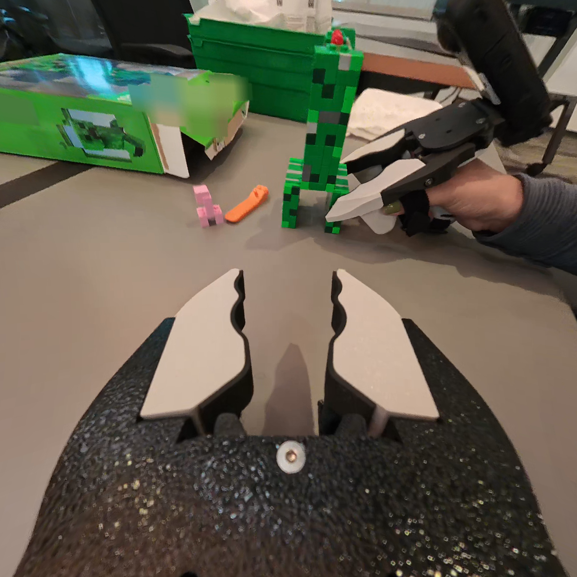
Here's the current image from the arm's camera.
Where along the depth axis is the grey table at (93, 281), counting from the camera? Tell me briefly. I'd estimate 205 mm.
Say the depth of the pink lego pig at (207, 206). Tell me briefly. Approximately 247 mm.
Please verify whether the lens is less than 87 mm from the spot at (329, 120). no
